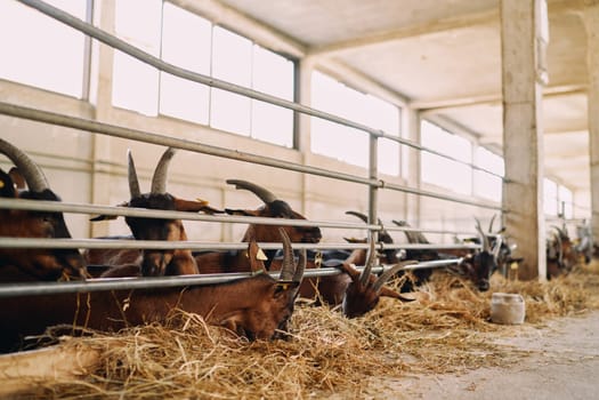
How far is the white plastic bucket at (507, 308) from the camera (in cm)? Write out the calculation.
Edges: (489, 308), (525, 308)
Actual span ≈ 28.8 cm
Apparent span = 525 - 489 = 36 px
Focal length ≈ 560 px
Depth = focal length * actual span / apparent span = 560 * 28.8 / 36 = 448.0 cm
